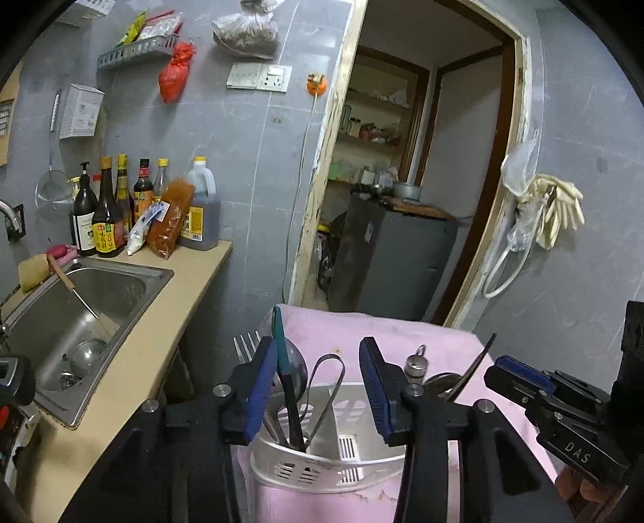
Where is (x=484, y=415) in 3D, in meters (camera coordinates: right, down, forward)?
(0.051, 0.042, 0.055)

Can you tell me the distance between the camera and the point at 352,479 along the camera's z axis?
6.95 inches

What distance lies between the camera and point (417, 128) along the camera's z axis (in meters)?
1.59

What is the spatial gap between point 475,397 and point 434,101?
78.38 inches

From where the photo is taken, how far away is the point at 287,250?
0.75m

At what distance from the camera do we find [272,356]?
0.11 meters

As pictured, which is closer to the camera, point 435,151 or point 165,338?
point 165,338

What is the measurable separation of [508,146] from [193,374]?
1629 millimetres

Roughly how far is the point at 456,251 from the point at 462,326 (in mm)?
447

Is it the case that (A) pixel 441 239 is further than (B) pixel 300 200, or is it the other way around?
(A) pixel 441 239

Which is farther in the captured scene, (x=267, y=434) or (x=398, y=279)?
(x=398, y=279)

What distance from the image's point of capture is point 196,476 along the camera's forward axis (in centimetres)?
4.1

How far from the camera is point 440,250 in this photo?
1.22 meters

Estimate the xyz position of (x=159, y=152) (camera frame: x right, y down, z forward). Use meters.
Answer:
(-0.469, -0.377, 0.548)

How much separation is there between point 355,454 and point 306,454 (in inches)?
5.35

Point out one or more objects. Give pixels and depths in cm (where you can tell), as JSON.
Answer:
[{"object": "white slotted utensil holder", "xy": [322, 463], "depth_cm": 13.9}, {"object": "teal-handled utensil", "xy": [278, 342]}, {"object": "steel sink", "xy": [77, 306]}, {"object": "grey cabinet", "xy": [395, 258], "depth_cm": 118.5}, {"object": "fork", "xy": [246, 346]}]

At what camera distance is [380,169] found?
74.05 inches

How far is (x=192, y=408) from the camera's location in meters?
0.07
